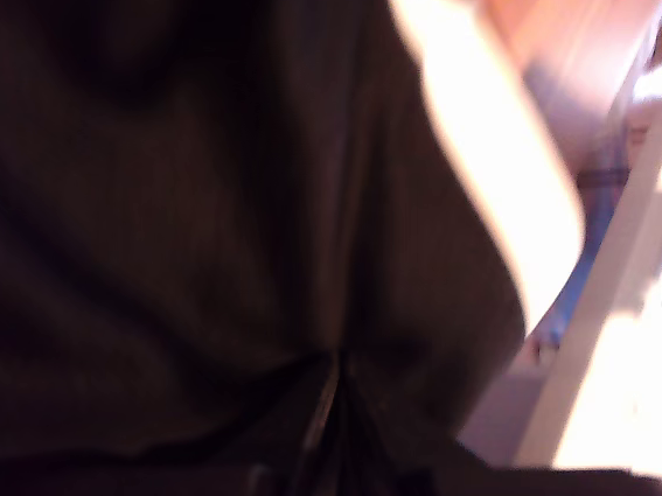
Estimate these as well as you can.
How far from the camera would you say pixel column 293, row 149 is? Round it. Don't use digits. thirteen centimetres
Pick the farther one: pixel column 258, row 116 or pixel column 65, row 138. pixel column 258, row 116
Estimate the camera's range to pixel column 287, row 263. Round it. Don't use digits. thirteen centimetres
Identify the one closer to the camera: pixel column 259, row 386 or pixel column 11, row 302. pixel column 11, row 302
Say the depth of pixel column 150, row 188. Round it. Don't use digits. eleven centimetres
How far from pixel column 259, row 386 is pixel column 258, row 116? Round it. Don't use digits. seven centimetres
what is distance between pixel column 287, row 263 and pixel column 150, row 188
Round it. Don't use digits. four centimetres
